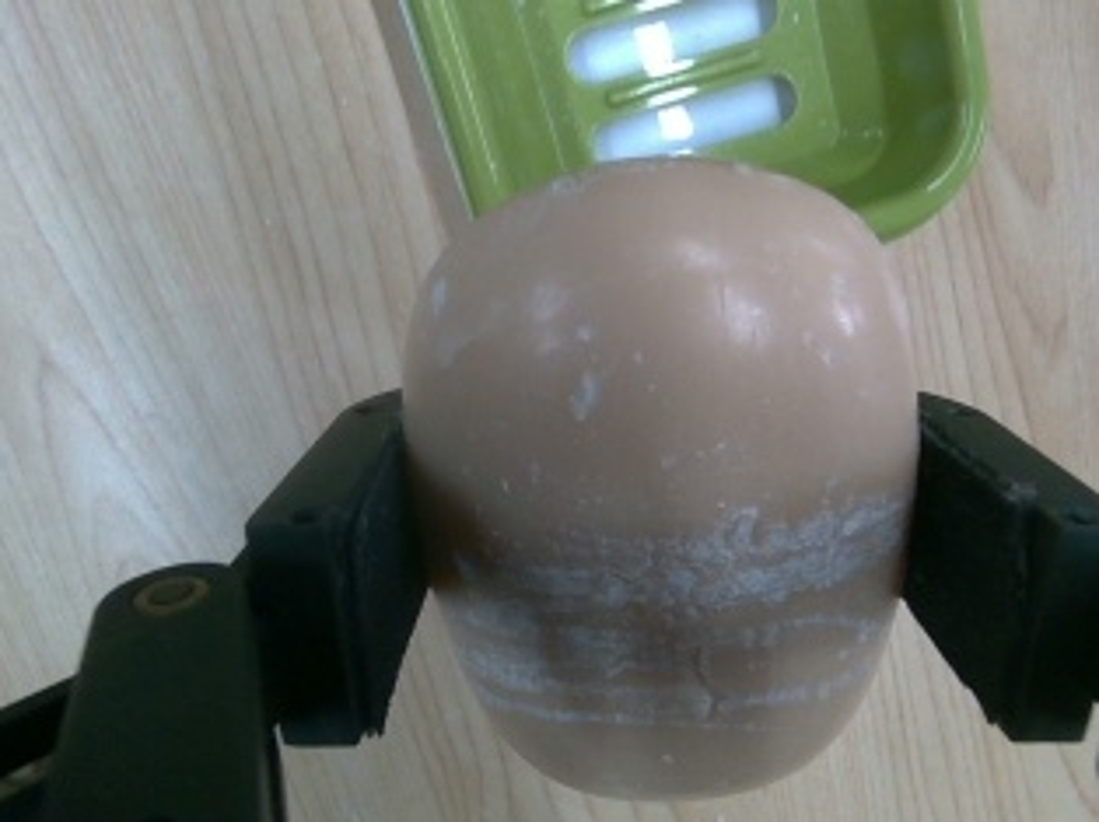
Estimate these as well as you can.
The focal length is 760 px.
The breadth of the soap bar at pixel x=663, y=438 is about 50 mm.
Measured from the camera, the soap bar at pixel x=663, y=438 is 64 mm away.
